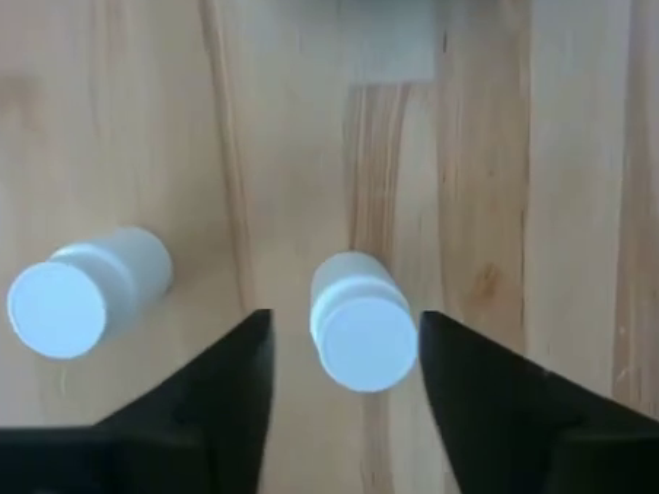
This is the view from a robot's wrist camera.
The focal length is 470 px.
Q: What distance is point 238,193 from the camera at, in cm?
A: 22.0 centimeters
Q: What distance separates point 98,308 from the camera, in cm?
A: 15.7 centimeters
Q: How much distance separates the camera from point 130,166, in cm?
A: 21.5 centimeters
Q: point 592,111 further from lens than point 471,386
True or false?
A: true
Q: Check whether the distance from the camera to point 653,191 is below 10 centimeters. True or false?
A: false
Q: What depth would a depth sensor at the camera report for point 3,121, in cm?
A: 20.9 centimeters
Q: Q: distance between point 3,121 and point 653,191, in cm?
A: 30.5 centimeters
